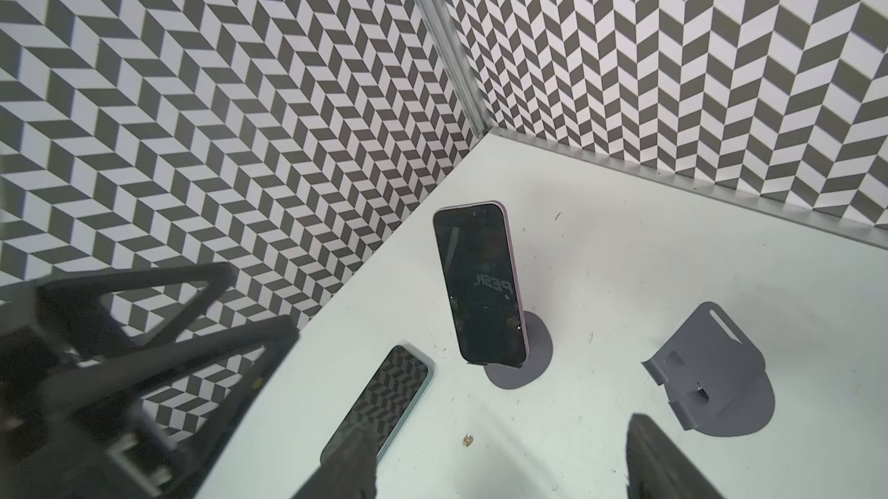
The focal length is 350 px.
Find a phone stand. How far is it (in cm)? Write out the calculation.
Position in the image: (707, 367)
Edge pixels: (673, 334), (757, 430)
Size in the image = sqrt((757 - 673)^2 + (430 - 334)^2) = 128 px
Real size: about 10.6 cm
Depth = focal length * real size / size in the image = 350 * 10.6 / 128 = 29.0 cm
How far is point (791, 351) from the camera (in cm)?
31.4
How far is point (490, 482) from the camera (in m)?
0.334
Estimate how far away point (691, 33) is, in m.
0.339
